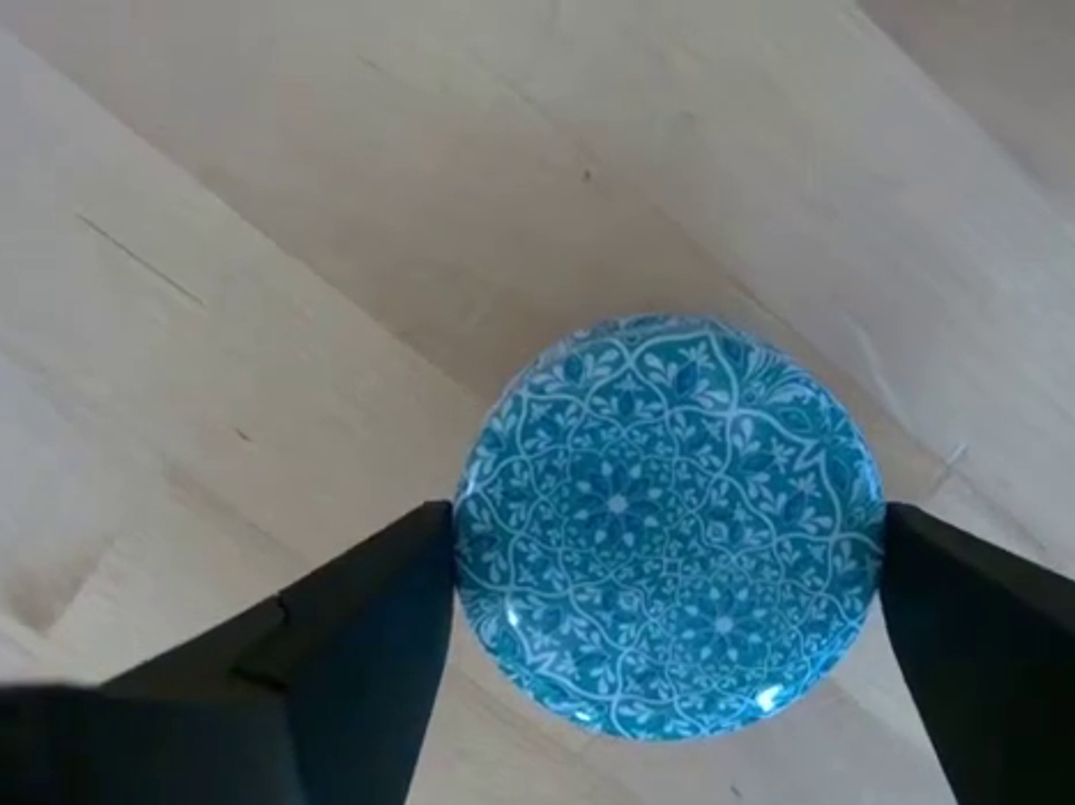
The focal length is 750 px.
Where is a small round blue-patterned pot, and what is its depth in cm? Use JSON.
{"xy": [671, 497], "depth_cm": 9.9}
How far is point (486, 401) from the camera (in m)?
0.137
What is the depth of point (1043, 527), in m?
0.143
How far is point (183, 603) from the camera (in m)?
0.147
